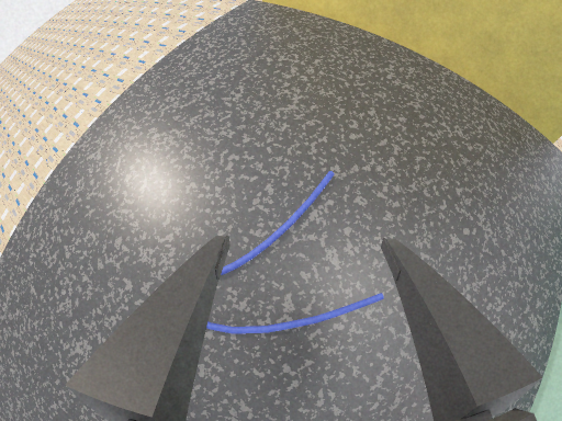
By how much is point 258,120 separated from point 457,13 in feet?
1.416

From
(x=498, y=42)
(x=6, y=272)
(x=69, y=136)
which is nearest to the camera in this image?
(x=6, y=272)

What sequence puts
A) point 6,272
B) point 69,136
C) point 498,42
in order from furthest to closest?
point 69,136 → point 498,42 → point 6,272

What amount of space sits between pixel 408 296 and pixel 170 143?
1.030ft

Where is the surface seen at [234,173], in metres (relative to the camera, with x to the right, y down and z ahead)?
(-0.052, -0.041, 0.298)

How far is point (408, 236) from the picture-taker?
0.880ft

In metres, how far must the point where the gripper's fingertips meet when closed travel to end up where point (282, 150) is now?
0.192

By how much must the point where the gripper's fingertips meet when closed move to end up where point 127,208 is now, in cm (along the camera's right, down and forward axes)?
(-19.2, -1.8, 14.4)

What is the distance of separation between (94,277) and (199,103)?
0.856 feet

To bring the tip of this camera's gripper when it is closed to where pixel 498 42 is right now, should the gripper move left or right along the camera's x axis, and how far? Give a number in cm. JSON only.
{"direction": "right", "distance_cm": 39.3}

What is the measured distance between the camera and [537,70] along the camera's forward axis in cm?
30.0

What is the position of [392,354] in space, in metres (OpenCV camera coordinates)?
(0.108, 0.140, 0.222)

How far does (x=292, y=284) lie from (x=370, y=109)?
0.251 meters

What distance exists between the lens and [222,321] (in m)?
0.237

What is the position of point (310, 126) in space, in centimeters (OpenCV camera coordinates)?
(3.6, -10.4, 32.4)

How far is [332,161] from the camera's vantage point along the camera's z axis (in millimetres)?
304

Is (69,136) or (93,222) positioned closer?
(93,222)

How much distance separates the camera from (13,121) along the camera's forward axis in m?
1.268

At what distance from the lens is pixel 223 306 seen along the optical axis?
0.243m

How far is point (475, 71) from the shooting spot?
1.321 feet

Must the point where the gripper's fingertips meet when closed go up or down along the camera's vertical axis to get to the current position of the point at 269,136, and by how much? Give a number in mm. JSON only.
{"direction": "up", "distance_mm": 105}

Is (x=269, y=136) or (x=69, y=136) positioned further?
(x=69, y=136)

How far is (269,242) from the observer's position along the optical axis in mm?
261

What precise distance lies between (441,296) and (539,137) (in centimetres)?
52.7

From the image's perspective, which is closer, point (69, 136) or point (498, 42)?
point (498, 42)

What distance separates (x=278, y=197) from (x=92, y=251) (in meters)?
0.227

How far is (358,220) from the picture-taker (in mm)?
276
